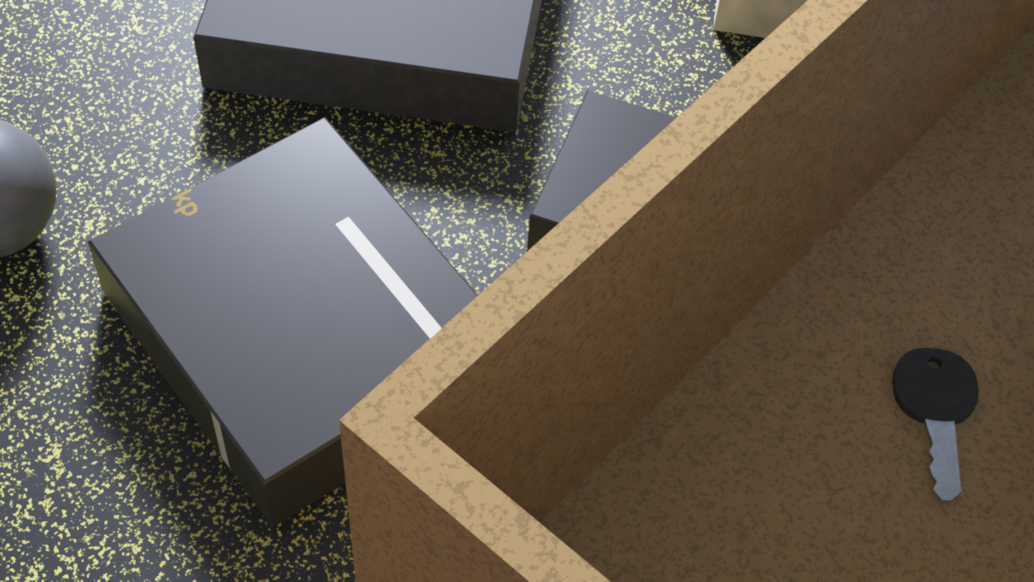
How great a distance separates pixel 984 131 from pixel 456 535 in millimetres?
274

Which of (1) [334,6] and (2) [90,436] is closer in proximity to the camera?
(2) [90,436]

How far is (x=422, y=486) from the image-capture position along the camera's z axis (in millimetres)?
298

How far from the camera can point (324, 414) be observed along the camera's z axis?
41.2 centimetres

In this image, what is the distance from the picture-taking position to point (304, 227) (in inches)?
17.48

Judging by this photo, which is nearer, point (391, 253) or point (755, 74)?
point (755, 74)

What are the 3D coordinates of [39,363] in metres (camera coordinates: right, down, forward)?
(-0.132, 0.020, 0.447)

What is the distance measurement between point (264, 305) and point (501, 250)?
0.08 meters

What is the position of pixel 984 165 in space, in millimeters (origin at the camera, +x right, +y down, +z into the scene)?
(144, -39, 496)

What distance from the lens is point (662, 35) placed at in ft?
1.72

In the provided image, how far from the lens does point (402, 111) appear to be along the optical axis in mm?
498

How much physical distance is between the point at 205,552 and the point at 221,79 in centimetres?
15.6

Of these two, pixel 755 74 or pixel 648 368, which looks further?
pixel 648 368

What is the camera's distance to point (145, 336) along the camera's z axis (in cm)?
43.7

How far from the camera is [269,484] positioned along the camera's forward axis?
403 millimetres

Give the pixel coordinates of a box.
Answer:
[280, 305]

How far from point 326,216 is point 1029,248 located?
0.682 ft

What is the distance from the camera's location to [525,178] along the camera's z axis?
49.0cm
